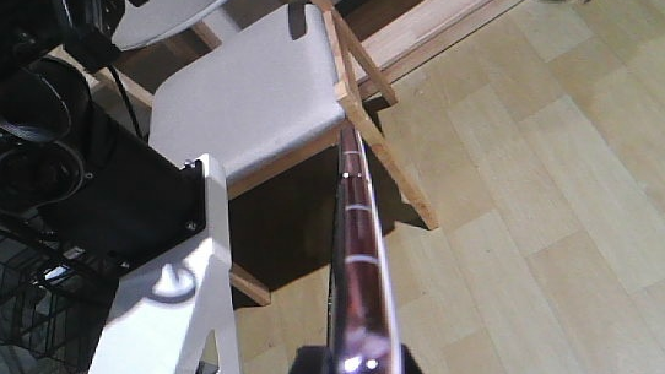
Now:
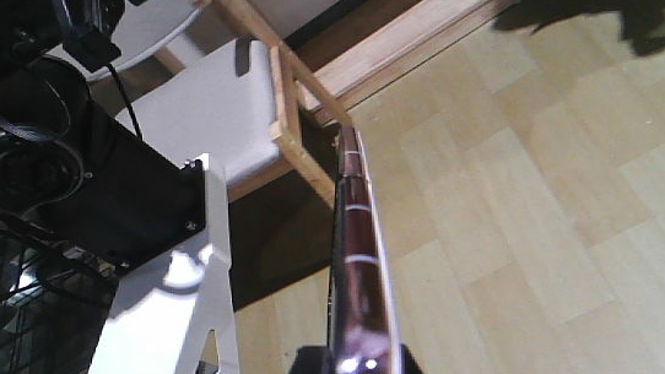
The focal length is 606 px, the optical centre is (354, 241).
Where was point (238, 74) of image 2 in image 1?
[295, 37]
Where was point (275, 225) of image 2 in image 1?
[318, 200]
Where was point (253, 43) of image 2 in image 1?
[307, 6]
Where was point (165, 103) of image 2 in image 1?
[214, 70]
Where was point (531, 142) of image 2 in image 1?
[593, 110]
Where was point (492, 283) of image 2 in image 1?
[559, 252]
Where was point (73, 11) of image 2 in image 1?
moved
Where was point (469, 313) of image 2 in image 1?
[535, 282]
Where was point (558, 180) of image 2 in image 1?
[625, 147]
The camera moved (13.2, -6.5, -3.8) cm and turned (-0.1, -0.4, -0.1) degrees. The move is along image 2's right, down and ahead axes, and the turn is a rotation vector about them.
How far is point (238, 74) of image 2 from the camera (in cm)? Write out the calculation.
Match in image 1: (295, 37)
Lens distortion: small
Corrected for the turn = (295, 37) rotated by (0.1, 0.4, 0.1) degrees = (300, 36)
Parallax in x = 300 - 238 = 62 px
Pixels from centre = 300 - 354 = -54 px
Depth = (focal length * move right - pixels from centre * move ahead) / parallax = (606 * 13.2 - (-54) * (-3.8)) / 62 = (7999.2 - 205.2) / 62 = 7794 / 62 = 125.7 cm
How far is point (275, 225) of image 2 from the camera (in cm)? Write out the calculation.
Match in image 1: (318, 200)
Lens distortion: small
Corrected for the turn = (318, 200) rotated by (0.1, 0.4, 0.1) degrees = (322, 199)
Parallax in x = 322 - 275 = 47 px
Pixels from centre = 322 - 354 = -32 px
Depth = (focal length * move right - pixels from centre * move ahead) / parallax = (606 * 13.2 - (-32) * (-3.8)) / 47 = (7999.2 - 121.6) / 47 = 7877.6 / 47 = 167.6 cm
